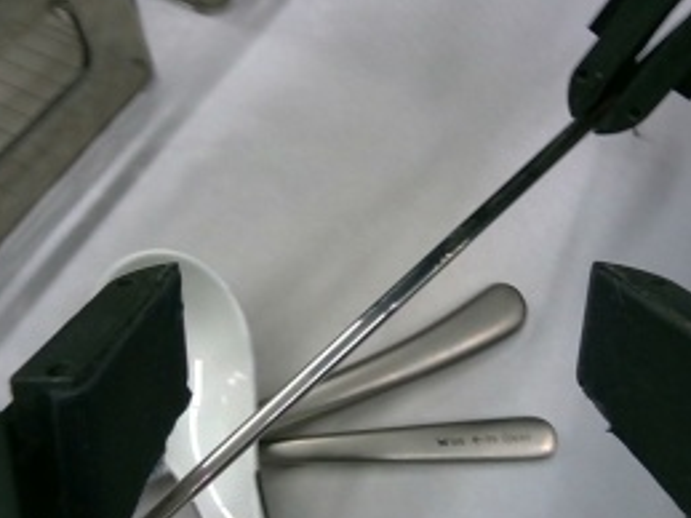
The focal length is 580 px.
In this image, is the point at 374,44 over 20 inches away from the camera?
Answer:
no
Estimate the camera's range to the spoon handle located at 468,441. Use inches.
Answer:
7.1 inches
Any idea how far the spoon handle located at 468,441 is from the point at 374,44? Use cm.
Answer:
17.9 centimetres
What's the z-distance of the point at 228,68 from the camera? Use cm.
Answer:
25.4 centimetres
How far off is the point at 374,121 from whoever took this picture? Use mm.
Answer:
244 millimetres
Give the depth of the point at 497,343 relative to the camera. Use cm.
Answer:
19.9 centimetres
